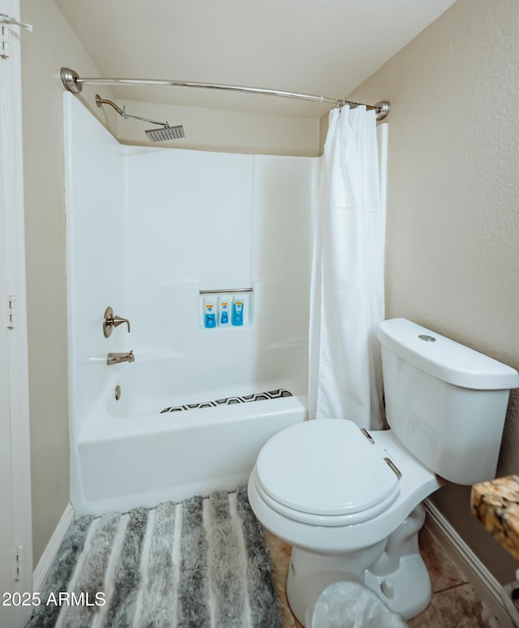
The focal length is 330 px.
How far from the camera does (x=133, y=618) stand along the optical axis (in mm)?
1058

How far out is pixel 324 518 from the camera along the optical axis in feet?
3.00

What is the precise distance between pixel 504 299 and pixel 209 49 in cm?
156

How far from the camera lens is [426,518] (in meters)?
1.40

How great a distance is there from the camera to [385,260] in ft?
5.30

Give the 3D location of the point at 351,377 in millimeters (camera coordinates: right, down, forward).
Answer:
(419, 290, 1512)

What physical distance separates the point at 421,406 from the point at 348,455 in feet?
0.98

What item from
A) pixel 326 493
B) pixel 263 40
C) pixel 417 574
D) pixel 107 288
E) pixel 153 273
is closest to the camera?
pixel 326 493

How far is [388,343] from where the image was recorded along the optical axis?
1249 millimetres

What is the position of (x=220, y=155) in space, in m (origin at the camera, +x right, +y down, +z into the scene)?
(-0.24, -1.01, 2.11)

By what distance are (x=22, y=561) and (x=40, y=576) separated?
0.59 ft

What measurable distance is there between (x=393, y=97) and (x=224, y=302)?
1.44 m

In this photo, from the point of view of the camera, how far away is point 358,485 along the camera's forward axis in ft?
3.26

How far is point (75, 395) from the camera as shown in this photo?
4.49ft

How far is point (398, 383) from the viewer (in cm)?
124

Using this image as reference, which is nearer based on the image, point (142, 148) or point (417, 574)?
point (417, 574)

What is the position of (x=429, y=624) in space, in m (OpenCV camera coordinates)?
(0.55, 1.01, 1.08)

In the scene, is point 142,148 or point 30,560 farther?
point 142,148

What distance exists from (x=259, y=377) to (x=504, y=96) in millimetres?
1913

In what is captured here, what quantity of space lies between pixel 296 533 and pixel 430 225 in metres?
1.19

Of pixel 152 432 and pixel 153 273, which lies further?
pixel 153 273

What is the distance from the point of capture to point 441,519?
132 centimetres

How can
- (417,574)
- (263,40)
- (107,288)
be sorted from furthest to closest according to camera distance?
(107,288) > (263,40) > (417,574)
